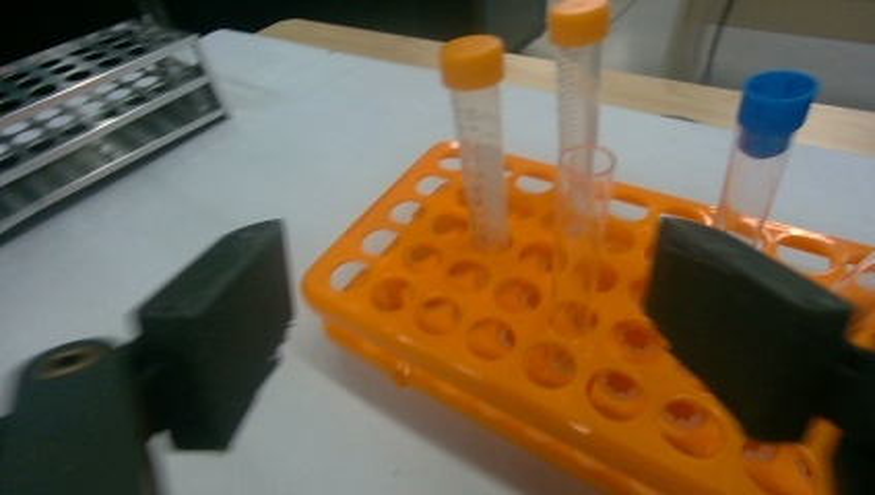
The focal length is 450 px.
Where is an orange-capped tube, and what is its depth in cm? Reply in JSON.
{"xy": [471, 54], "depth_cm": 13.8}
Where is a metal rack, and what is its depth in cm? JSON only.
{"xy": [104, 97], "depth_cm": 33.1}
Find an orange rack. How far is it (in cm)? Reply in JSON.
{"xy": [430, 304], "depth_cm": 17.7}
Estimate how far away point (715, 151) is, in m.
0.299
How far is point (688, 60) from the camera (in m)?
1.381
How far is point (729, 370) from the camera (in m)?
0.075
